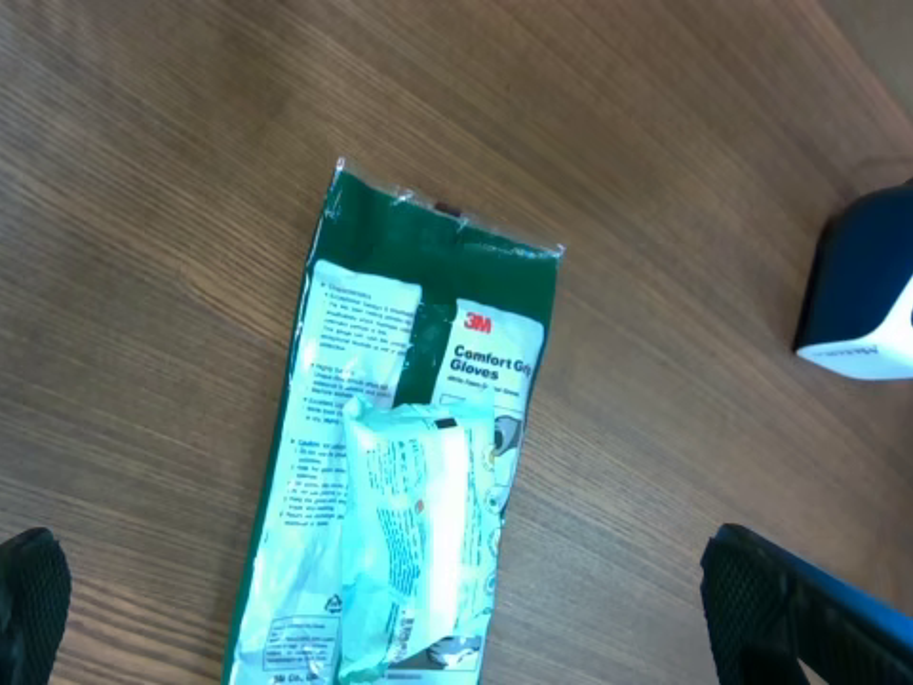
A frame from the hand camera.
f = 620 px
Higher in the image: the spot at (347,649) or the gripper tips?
the gripper tips
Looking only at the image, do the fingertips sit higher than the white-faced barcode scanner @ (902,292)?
no
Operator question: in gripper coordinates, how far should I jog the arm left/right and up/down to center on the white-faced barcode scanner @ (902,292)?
right: 11.8 in and down: 2.2 in
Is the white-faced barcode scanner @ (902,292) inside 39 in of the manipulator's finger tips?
yes
